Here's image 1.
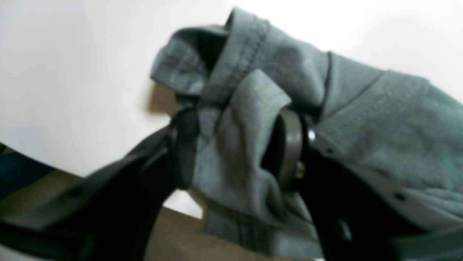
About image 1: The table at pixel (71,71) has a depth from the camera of 4.5 inches.
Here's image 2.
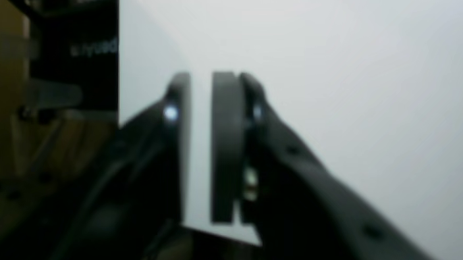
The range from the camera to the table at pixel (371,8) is 8.1 inches.
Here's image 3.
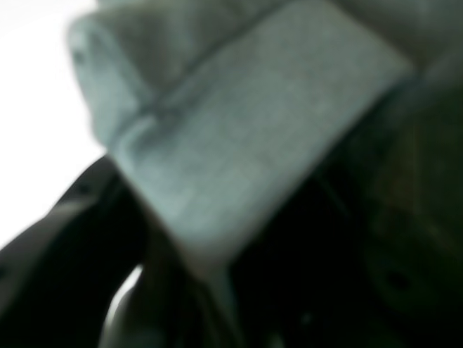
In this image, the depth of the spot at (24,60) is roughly 4.7 inches.
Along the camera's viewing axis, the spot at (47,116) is 4.8 inches out.
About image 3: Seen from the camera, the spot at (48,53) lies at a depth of 4.7 inches.
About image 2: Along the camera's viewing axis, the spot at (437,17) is 7.4 inches out.
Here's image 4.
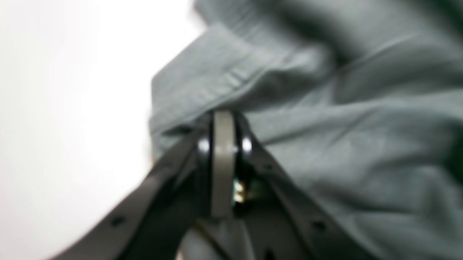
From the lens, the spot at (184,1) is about 6.1 inches away.
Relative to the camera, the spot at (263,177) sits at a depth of 3.2 inches.
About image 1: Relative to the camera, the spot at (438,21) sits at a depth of 4.5 inches.
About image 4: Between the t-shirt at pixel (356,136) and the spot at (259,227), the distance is 3.5 inches.
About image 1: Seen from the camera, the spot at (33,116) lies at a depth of 4.7 inches.
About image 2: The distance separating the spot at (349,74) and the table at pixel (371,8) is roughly 1.5 inches.
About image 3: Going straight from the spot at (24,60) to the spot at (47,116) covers 0.8 inches.
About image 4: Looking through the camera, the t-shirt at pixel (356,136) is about 5.7 inches away.
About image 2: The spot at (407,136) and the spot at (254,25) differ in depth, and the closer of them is the spot at (407,136).
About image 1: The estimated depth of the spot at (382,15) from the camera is 4.5 inches.
